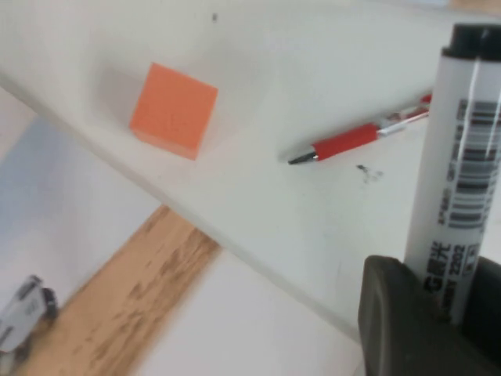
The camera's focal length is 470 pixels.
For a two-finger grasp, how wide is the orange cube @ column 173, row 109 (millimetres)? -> 37 millimetres.
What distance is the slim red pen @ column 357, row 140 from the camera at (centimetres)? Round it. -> 29 centimetres.
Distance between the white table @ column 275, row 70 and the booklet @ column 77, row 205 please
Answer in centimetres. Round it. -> 14 centimetres.
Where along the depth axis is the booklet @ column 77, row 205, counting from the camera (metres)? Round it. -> 0.26 metres.
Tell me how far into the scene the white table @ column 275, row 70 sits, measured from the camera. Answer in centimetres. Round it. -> 28 centimetres.
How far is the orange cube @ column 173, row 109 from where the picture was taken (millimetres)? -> 244 millimetres.
